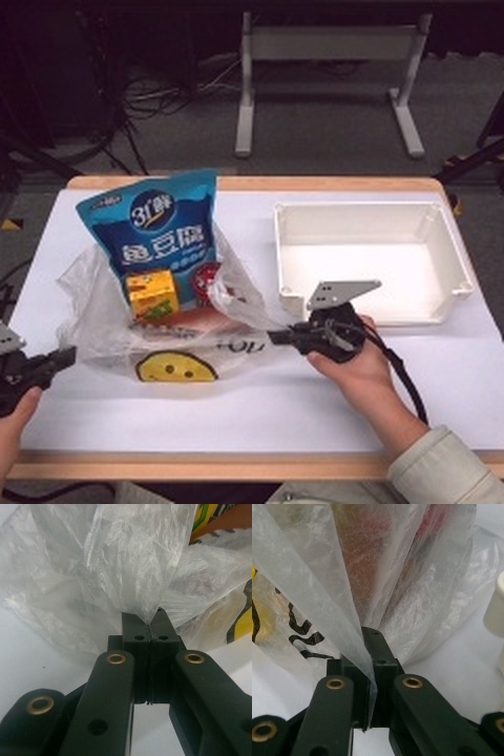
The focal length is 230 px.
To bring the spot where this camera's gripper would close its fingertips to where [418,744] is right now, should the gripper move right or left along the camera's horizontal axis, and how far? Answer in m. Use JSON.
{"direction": "right", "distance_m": 0.020}

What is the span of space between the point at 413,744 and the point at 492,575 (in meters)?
0.187

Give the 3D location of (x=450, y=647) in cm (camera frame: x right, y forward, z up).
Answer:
(5.2, 17.8, -1.3)

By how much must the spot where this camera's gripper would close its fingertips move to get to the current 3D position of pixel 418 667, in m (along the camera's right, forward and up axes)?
(0.038, 0.057, -0.020)

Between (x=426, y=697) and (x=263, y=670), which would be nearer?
(x=426, y=697)

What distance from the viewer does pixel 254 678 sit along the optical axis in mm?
168

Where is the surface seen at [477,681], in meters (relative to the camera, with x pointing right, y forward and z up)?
(0.063, 0.161, -0.034)

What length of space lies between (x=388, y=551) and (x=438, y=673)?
8.8 centimetres

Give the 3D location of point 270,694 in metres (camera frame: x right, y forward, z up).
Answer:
(-0.080, 0.160, -0.049)

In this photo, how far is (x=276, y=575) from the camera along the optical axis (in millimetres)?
79

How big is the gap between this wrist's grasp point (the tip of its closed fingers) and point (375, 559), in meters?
0.064

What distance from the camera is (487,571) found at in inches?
8.47

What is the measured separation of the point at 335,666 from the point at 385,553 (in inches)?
3.53

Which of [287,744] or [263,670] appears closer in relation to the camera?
[287,744]

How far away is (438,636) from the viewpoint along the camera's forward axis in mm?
181

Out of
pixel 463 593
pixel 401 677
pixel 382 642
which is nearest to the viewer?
pixel 401 677

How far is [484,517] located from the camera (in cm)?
28.1

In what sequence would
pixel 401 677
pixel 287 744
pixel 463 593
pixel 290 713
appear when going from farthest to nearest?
pixel 463 593 > pixel 290 713 > pixel 401 677 > pixel 287 744

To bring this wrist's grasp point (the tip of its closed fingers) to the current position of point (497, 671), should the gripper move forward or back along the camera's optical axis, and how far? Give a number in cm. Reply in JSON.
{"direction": "forward", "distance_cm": 5.3}

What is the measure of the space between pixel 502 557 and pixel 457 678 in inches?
5.22

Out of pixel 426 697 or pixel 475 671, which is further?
pixel 475 671

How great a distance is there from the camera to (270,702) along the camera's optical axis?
156 millimetres

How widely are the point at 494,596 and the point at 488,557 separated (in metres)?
0.144

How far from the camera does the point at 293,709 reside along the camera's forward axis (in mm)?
152

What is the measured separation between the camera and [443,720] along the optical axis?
2.24 inches

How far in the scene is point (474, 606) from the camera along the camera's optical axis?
0.647 ft

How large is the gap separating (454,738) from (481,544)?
0.752 ft
